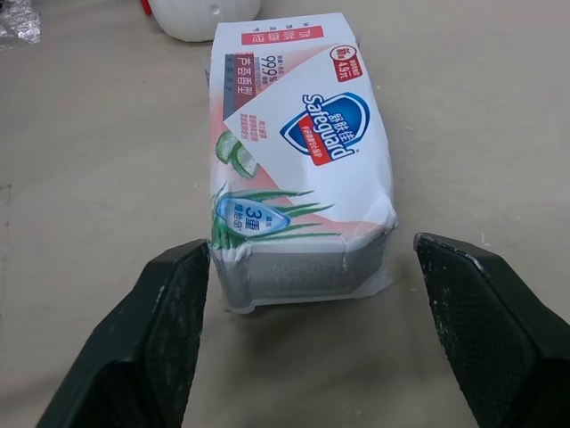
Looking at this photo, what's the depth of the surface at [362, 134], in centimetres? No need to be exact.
11 cm.
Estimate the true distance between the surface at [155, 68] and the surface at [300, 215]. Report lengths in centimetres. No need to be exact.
16 cm.
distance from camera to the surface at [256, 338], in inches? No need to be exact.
4 in.
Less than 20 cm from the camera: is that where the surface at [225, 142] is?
Yes.
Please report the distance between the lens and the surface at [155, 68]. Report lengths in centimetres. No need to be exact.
20 cm.
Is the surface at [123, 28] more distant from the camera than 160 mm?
Yes.
